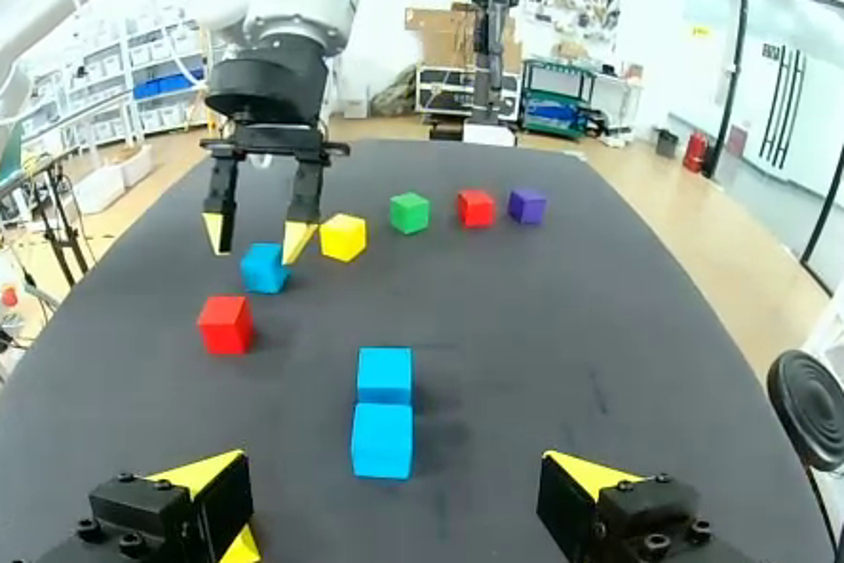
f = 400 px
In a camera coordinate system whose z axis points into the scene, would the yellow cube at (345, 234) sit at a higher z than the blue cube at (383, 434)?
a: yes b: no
a

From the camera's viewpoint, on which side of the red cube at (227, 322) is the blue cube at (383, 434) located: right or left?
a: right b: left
a

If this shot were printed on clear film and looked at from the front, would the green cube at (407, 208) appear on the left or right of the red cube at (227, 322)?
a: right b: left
a

